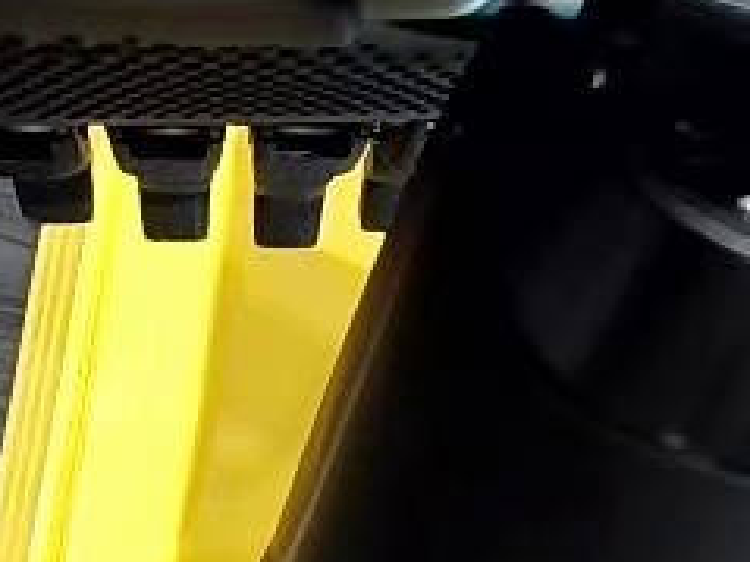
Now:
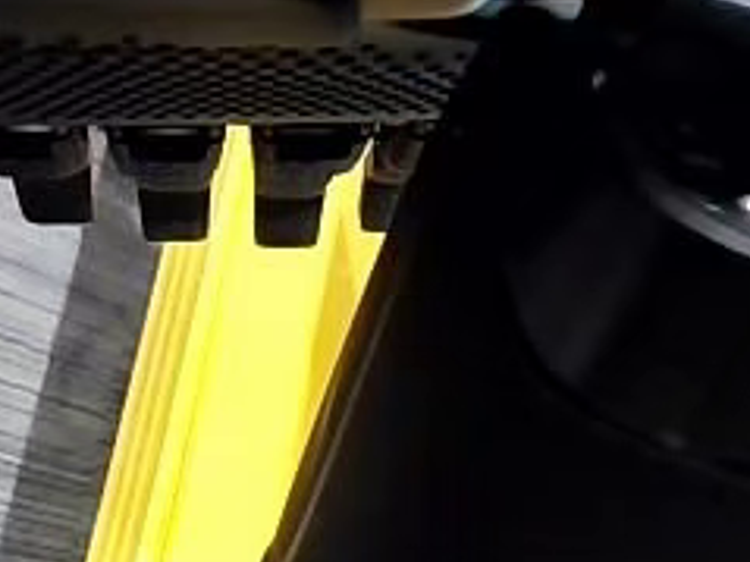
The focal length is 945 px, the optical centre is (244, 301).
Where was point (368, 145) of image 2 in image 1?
on the gripper
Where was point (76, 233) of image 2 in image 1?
out of view
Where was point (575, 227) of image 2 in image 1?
on the gripper
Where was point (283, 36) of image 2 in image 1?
on the gripper
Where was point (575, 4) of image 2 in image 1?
on the gripper
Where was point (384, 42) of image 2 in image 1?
on the gripper
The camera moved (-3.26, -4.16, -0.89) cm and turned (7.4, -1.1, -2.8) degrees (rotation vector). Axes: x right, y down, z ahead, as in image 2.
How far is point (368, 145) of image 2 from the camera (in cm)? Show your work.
In image 1: it moves with the camera, so can't triangulate
Depth by eye: about 16.0 cm
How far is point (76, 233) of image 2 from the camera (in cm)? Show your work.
In image 1: out of view, so can't triangulate
Depth by eye: about 71.6 cm
